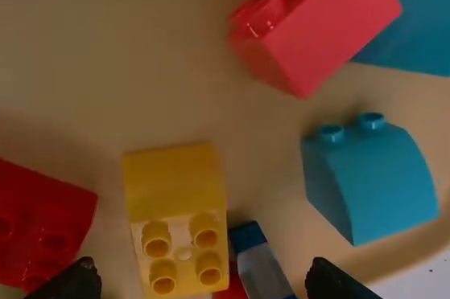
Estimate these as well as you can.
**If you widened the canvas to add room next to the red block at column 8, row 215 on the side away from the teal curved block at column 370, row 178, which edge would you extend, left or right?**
left

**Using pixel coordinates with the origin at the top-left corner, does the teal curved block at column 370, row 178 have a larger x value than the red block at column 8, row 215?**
yes

